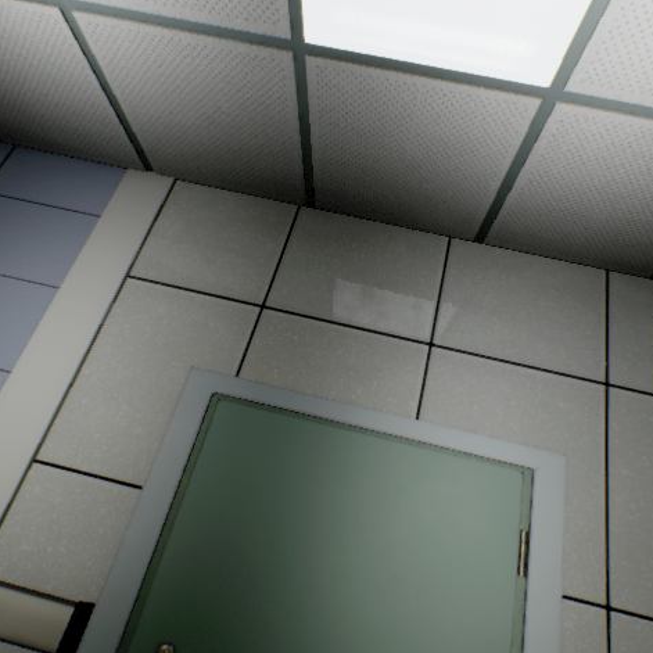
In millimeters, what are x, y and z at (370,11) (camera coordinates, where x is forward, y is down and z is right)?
(1550, -1112, 161)

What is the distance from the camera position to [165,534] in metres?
1.98

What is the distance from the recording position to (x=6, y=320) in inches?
94.9

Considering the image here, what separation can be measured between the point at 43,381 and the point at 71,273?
1.99ft

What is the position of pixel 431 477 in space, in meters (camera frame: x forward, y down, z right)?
(2.03, 0.70, 0.49)

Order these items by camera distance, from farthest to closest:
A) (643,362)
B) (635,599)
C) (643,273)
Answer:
1. (643,273)
2. (643,362)
3. (635,599)

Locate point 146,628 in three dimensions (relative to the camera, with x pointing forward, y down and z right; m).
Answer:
(1.84, 1.21, -0.72)

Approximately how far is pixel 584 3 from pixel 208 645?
266 centimetres

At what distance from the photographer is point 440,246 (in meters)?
2.55

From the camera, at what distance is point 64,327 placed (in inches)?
92.9

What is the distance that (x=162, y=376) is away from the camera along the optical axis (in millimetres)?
2272

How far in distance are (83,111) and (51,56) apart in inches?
12.2

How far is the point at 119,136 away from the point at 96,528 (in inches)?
79.2

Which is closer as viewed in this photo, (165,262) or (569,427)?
(569,427)

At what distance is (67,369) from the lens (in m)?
2.27

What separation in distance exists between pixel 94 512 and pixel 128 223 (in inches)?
60.1

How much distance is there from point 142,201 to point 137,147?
0.98ft

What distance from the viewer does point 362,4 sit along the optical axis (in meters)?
1.54

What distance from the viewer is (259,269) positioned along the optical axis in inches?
98.8

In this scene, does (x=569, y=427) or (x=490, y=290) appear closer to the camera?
(x=569, y=427)

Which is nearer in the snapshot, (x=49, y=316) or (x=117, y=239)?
(x=49, y=316)

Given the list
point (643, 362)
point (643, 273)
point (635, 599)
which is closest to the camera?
point (635, 599)

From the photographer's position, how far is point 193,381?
2233 mm
